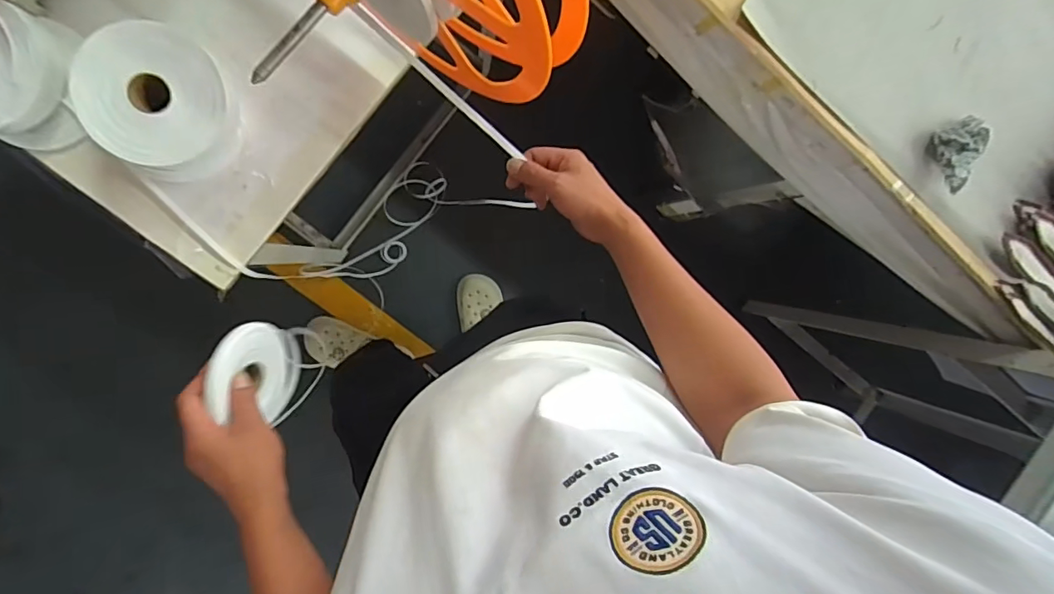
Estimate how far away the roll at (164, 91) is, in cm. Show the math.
Edges: (68, 99), (237, 100)
Real size ≈ 18.1 cm
Size in the image = sqrt((237 - 68)^2 + (100 - 99)^2) = 169 px
Focal length ≈ 510 px
Depth = focal length * real size / size in the image = 510 * 18.1 / 169 = 54.6 cm
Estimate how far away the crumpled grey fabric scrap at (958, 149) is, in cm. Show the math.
Edges: (983, 120), (946, 185)
Real size ≈ 9.5 cm
Size in the image = sqrt((983 - 946)^2 + (185 - 120)^2) = 75 px
Depth = focal length * real size / size in the image = 510 * 9.5 / 75 = 64.6 cm
